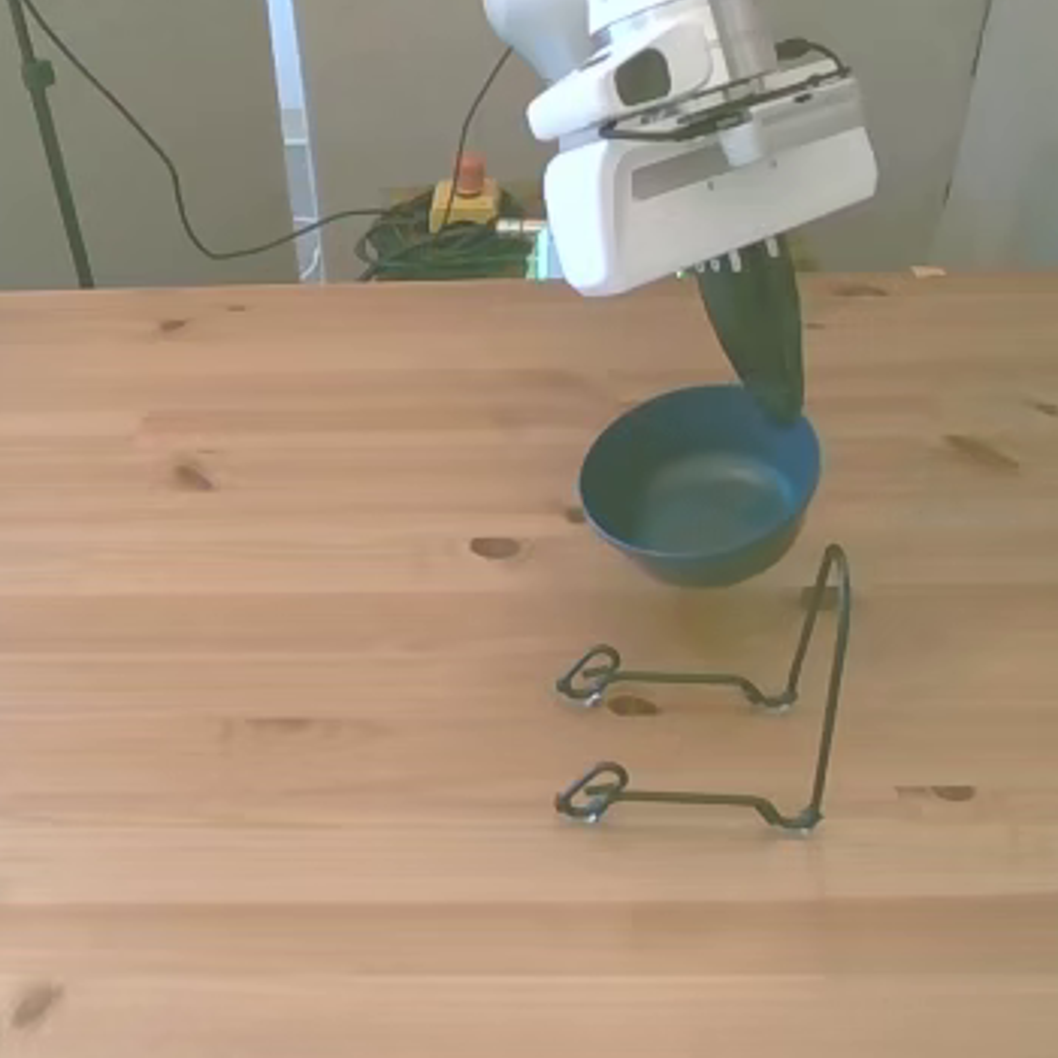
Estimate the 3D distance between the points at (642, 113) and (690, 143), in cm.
4.4
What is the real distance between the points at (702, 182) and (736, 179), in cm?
2.2
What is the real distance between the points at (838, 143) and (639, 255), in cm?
14.9
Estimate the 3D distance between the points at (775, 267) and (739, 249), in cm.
2.6
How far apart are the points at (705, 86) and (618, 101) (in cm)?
4.9
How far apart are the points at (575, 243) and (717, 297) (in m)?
0.094
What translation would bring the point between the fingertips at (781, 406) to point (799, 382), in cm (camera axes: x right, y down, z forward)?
0.7, -1.3, -0.8
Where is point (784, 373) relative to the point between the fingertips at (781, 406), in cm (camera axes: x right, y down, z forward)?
-0.1, -1.8, -0.9
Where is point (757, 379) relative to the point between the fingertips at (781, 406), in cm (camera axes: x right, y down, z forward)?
-1.6, -1.5, -0.9
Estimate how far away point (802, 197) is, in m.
0.628
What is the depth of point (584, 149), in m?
0.567
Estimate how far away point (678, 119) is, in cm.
57.8
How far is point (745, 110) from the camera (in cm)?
59.4
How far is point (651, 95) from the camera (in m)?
0.566
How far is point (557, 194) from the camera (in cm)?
58.5
